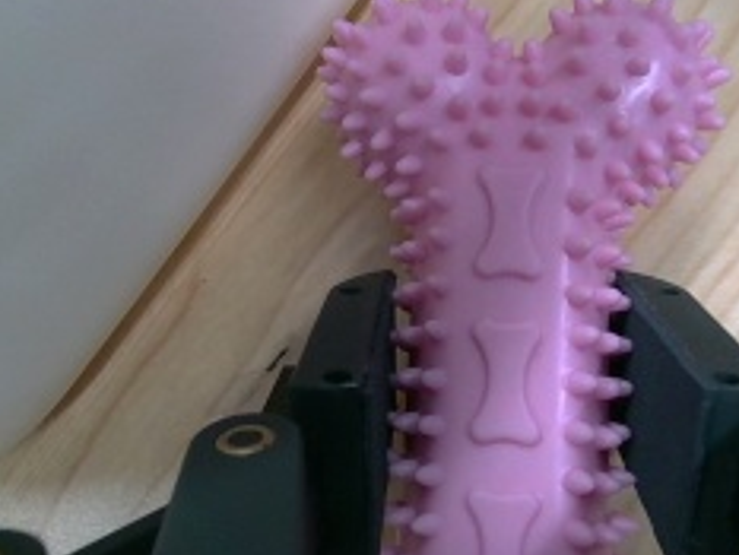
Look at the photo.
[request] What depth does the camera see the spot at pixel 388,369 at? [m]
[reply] Maybe 0.087 m.
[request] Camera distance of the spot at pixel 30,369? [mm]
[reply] Roughly 117 mm.
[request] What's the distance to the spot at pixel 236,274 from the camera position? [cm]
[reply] About 13.0 cm.
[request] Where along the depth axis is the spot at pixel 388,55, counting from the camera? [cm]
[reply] Roughly 8.8 cm from the viewpoint.
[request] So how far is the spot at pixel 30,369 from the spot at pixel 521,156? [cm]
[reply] That's roughly 8.6 cm.
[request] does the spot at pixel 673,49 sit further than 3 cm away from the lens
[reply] yep
